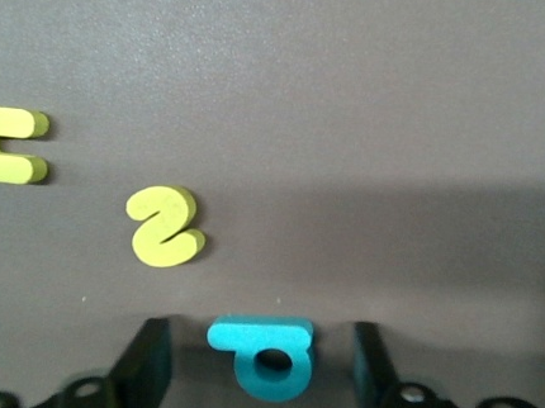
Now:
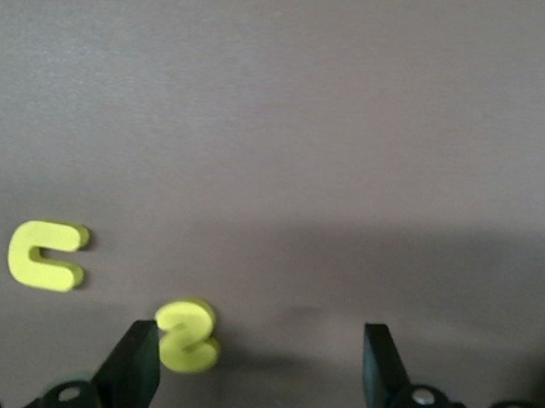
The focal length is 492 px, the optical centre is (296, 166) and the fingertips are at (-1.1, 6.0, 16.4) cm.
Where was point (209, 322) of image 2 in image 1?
[189, 210]
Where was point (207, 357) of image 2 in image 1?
[188, 248]
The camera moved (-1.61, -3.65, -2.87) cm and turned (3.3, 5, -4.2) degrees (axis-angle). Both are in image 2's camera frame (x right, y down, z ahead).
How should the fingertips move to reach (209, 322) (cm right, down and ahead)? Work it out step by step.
In image 1: (189, 210)
Lens distortion: small
Corrected for the turn = (189, 210) rotated by (-3.3, -5, 4.2) degrees = (138, 230)
Shift in y = 230 − 322 = -92 px
Pixels from centre = 230 − 166 = 64 px
Depth = (focal length × move down − pixels from centre × move ahead) ÷ shift = (492 × (-3.65) − 64 × (-2.87)) ÷ (-92) = (-1795.8 − (-183.68)) ÷ (-92) = -1612.12 ÷ (-92) = 17.5 cm
Right of the camera = (x − centre x) × depth ÷ focal length = (209 − 296) × 17.5 ÷ 492 = -3.1 cm
Down from the camera = (y − centre y) × depth ÷ focal length = (322 − 166) × 17.5 ÷ 492 = 5.5 cm
From the fingertips = (right, down, depth) − fingertips = (-3.1, 5.5, 17.5) − (-1.1, 6.0, 16.4) = (-2.0, -0.5, 1.1) cm
Would the fingertips close on that exact spot? maybe
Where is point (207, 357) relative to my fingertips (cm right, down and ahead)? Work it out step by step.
In image 1: (188, 248)
Lens distortion: small
Corrected for the turn = (188, 248) rotated by (-3.3, -5, 4.2) degrees = (133, 270)
Shift in y = 270 − 357 = -87 px
Pixels from centre = 270 − 166 = 104 px
Depth = (focal length × move down − pixels from centre × move ahead) ÷ shift = (492 × (-3.65) − 104 × (-2.87)) ÷ (-87) = (-1795.8 − (-298.48)) ÷ (-87) = -1497.32 ÷ (-87) = 17.2 cm
Right of the camera = (x − centre x) × depth ÷ focal length = (207 − 296) × 17.2 ÷ 492 = -3.1 cm
Down from the camera = (y − centre y) × depth ÷ focal length = (357 − 166) × 17.2 ÷ 492 = 6.7 cm
From the fingertips = (right, down, depth) − fingertips = (-3.1, 6.7, 17.2) − (-1.1, 6.0, 16.4) = (-2.0, 0.7, 0.8) cm
Would the fingertips close on that exact spot? maybe
